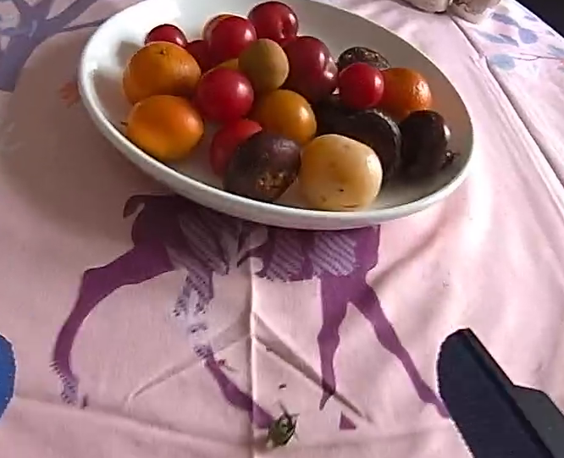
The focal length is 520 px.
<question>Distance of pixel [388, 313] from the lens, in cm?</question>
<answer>about 25.4 cm</answer>
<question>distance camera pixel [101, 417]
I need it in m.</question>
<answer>about 0.186 m</answer>
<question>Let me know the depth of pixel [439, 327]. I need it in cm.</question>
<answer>about 25.4 cm</answer>
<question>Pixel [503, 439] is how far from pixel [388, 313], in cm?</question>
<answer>about 17.0 cm</answer>
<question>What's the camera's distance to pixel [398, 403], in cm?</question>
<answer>about 22.0 cm</answer>
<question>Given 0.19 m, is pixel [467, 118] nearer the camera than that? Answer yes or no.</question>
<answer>no</answer>
